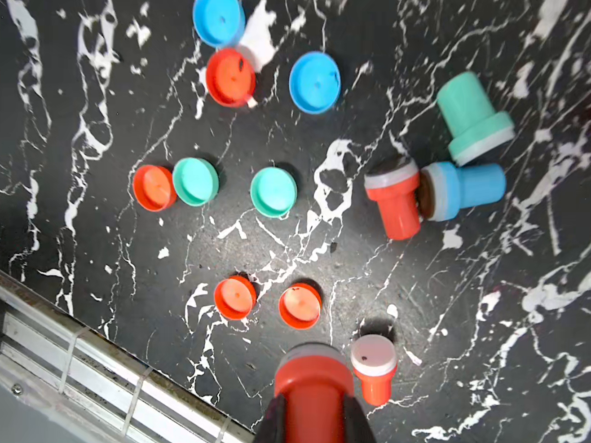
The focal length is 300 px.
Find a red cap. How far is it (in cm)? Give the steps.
Position in the image: (231, 81)
Endpoints: (206, 77), (254, 77)
Size in the image = 254 − 206 = 48 px
Actual size ≈ 2.7 cm
Depth = focal length × actual size / size in the image = 300 × 2.7 / 48 = 16.9 cm
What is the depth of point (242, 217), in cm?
18.6
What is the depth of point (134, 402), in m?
0.240
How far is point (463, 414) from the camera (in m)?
0.186
